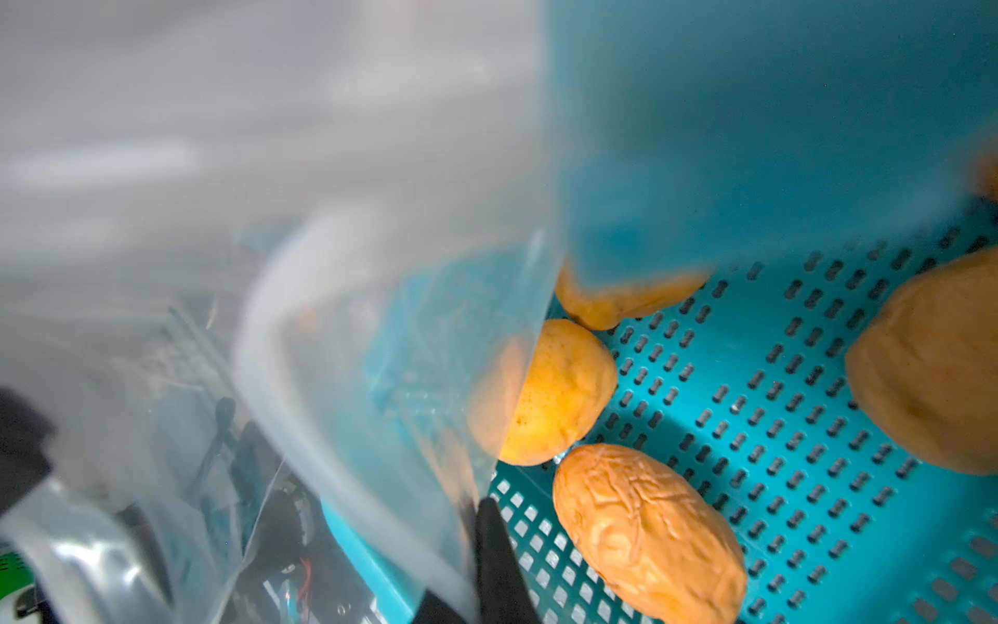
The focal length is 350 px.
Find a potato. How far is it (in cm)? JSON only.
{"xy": [663, 551], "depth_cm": 15.2}
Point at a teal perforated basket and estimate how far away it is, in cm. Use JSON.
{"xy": [868, 534], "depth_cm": 15.8}
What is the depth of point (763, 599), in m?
0.17
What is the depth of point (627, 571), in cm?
15.5
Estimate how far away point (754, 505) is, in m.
0.18
